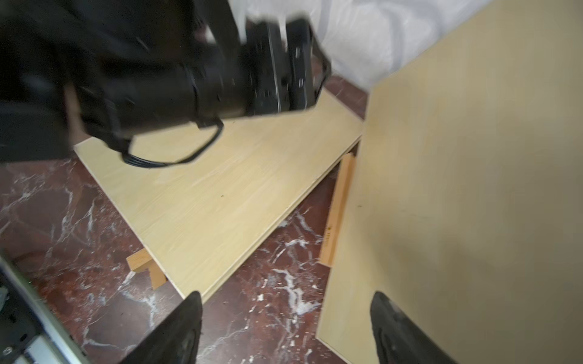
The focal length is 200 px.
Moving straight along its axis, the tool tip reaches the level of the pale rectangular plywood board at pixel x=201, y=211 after 0.196 m.
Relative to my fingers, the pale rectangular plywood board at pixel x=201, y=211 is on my left.
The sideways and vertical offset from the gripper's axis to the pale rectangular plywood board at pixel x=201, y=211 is 0.129 m to the left and 0.086 m down.
